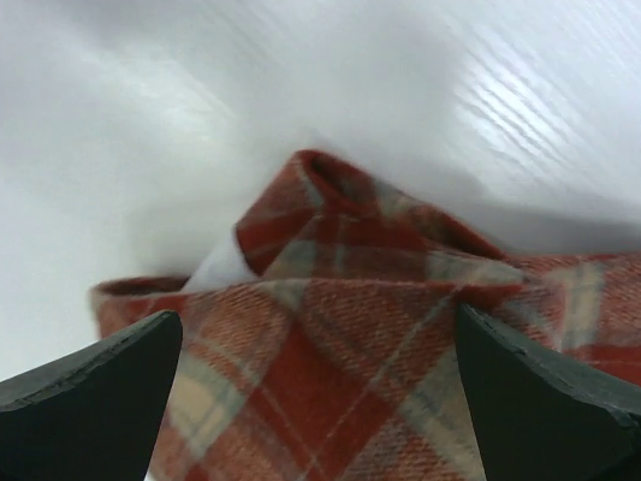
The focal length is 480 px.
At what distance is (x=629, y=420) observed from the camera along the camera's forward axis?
0.204 ft

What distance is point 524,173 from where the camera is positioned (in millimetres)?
200

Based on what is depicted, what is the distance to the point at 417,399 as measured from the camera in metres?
0.145

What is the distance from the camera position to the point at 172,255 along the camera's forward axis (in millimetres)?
238

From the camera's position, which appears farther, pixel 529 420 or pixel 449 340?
pixel 449 340

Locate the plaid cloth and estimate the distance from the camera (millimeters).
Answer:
[355, 374], 154 millimeters

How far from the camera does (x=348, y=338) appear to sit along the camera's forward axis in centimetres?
15.5

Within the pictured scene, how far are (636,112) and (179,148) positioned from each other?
0.189 metres

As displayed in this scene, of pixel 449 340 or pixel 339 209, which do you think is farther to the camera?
pixel 339 209

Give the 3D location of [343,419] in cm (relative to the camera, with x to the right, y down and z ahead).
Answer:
(0.8, 5.9, 15.6)

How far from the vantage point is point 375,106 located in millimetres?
196

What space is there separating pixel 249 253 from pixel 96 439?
104 mm

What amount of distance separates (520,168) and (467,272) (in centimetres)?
6.2

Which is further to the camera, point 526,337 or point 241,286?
point 241,286

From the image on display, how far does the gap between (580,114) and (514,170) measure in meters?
0.032

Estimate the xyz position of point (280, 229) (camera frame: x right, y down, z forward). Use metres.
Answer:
(-0.016, -0.005, 0.190)

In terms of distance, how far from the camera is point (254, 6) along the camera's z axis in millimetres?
187

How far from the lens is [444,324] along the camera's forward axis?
0.470 feet
